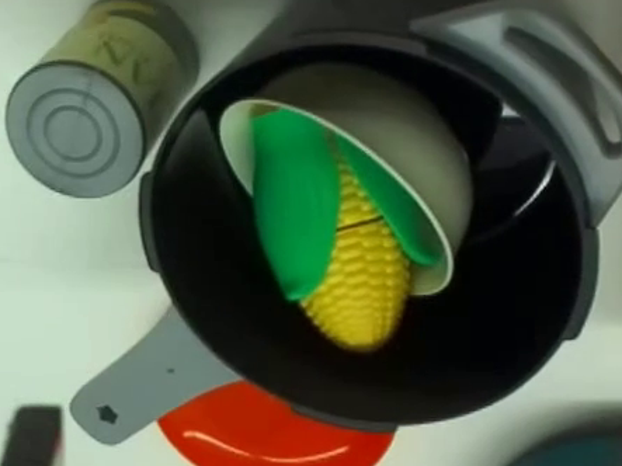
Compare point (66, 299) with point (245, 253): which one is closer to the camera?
point (245, 253)
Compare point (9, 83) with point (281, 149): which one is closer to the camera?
point (281, 149)
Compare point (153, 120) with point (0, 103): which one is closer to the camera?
point (153, 120)
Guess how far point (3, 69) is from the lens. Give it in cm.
35.7
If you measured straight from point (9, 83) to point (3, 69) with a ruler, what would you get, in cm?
0.5
